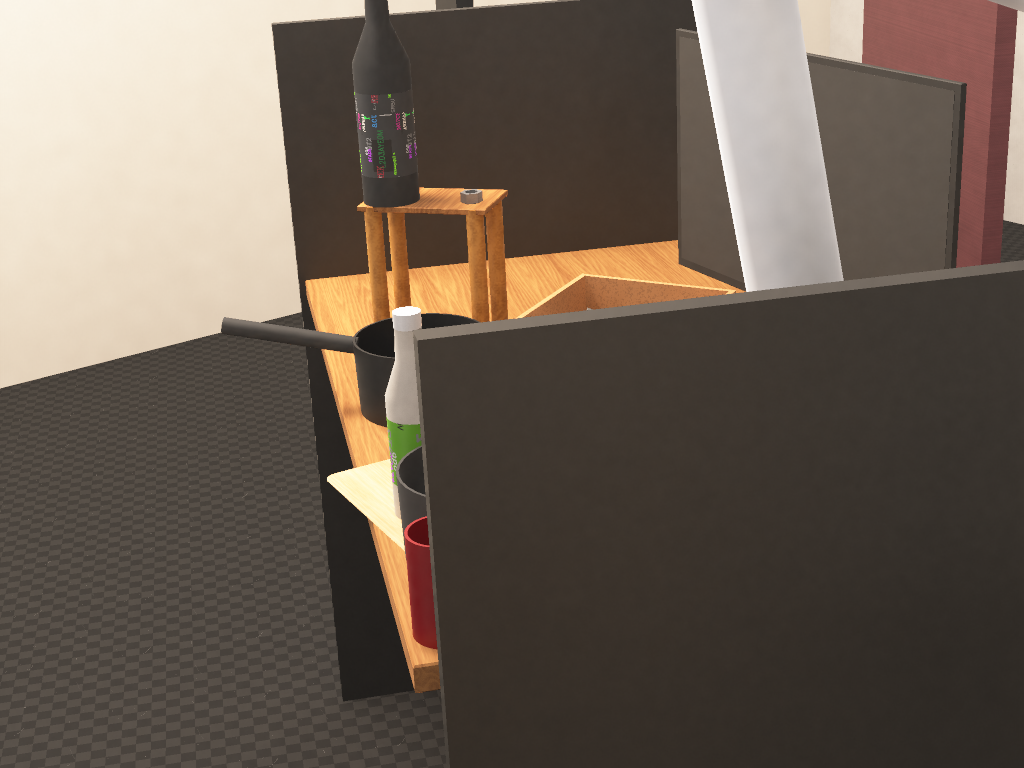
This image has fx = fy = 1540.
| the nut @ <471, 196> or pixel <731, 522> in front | pixel <731, 522> |
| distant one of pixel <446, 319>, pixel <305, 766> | pixel <305, 766> |
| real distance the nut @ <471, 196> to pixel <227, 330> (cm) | 37 |
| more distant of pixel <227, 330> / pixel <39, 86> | pixel <39, 86> |
